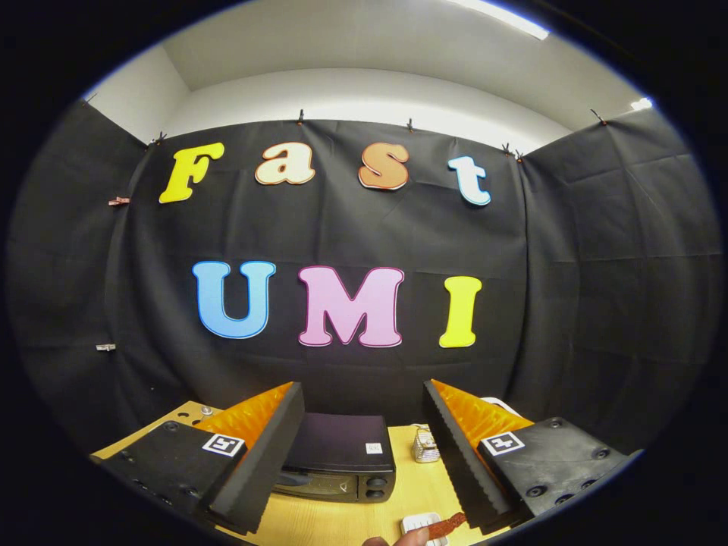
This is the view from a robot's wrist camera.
The depth of the surface at (159, 290) is 28 in.
The distance separating the surface at (246, 206) and the black cloth wall located at (340, 364) is roughly 29 in.
The distance from the camera to the black cloth wall located at (340, 364) is 31 in.
From the lens, the surface at (213, 320) is about 30 in away.
In camera coordinates, the surface at (329, 459) has a depth of 13 in.
